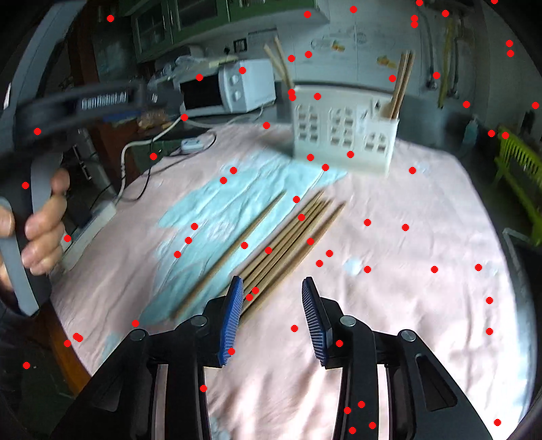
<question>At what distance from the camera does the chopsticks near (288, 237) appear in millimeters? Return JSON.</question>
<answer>{"estimate_mm": 253}</answer>
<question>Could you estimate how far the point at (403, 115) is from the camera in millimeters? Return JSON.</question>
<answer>{"estimate_mm": 777}</answer>
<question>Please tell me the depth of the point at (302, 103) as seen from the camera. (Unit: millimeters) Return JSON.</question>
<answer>{"estimate_mm": 308}</answer>
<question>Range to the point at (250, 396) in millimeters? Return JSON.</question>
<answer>{"estimate_mm": 132}</answer>
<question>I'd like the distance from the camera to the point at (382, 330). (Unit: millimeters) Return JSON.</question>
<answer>{"estimate_mm": 158}</answer>
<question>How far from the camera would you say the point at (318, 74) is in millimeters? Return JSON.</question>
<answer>{"estimate_mm": 841}</answer>
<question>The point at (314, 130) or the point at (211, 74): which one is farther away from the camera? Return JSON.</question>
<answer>{"estimate": "point at (211, 74)"}</answer>
